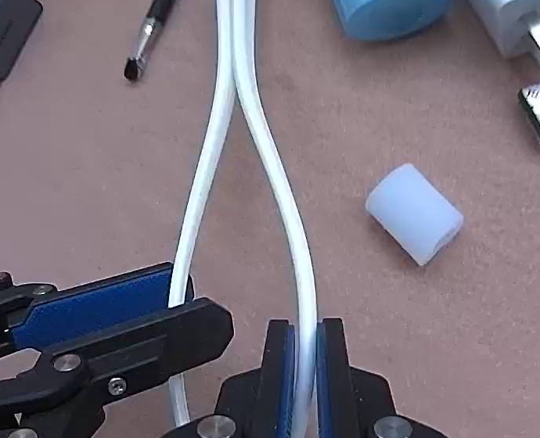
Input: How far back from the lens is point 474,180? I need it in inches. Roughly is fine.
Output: 6
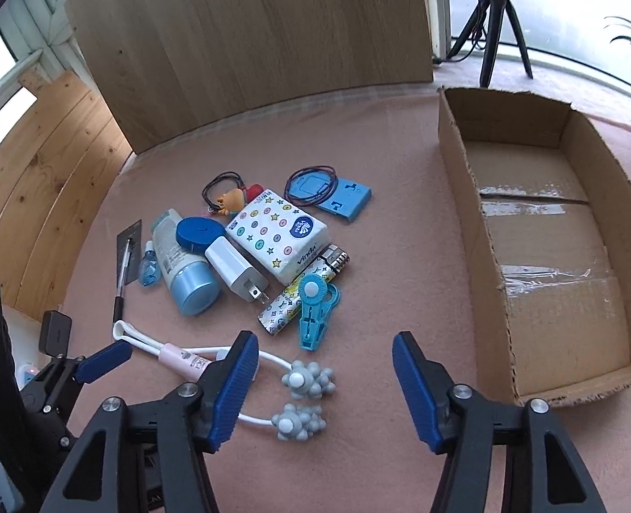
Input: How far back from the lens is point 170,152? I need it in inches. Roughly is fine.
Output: 15
